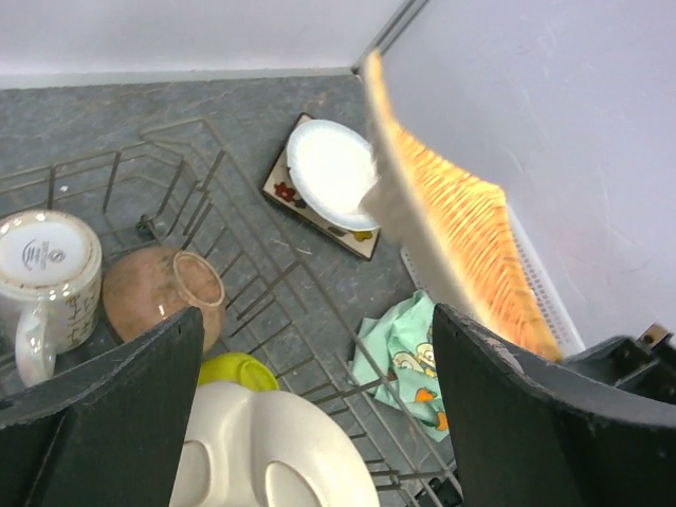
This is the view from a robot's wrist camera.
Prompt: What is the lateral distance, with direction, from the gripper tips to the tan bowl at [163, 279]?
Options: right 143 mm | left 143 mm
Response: left 143 mm

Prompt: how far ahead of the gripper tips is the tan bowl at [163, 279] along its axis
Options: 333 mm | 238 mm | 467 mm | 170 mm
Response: 170 mm

